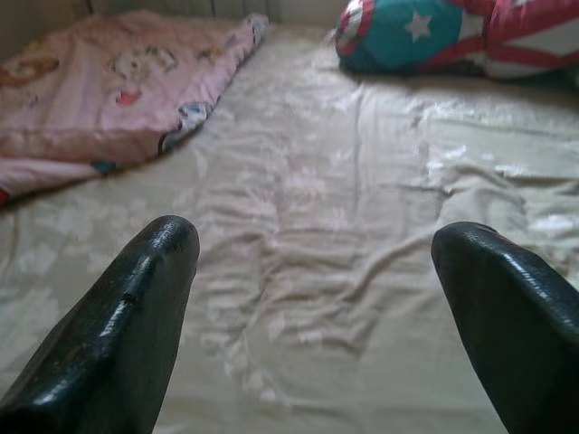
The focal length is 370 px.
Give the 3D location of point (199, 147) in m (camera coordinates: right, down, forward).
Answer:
(-0.181, -0.141, 0.734)

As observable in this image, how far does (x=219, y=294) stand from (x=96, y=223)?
9.48 inches

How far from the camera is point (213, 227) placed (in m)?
0.567

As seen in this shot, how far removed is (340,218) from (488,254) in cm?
51.9

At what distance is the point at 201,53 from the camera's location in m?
1.051

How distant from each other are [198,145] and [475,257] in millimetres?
713

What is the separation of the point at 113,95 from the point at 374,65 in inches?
26.76

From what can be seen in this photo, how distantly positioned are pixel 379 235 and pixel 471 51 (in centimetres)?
70.6

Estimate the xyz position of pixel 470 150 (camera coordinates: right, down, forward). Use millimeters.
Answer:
(378, -140, 754)

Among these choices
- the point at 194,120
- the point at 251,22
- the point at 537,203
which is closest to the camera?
the point at 537,203

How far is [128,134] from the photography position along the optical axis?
2.168 feet

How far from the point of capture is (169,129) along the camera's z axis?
696mm

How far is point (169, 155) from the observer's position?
2.316 feet

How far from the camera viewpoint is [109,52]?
103.2cm

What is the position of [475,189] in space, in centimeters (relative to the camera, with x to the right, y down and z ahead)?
(33.9, -5.1, 65.9)

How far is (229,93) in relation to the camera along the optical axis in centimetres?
91.7

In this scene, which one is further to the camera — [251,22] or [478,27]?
[251,22]

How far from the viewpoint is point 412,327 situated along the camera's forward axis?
448 millimetres

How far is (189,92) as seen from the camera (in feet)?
2.789

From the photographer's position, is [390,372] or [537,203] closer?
[390,372]

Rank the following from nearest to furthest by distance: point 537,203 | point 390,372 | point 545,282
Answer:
point 545,282 < point 390,372 < point 537,203

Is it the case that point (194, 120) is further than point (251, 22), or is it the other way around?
point (251, 22)

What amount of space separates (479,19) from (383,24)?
0.243 m
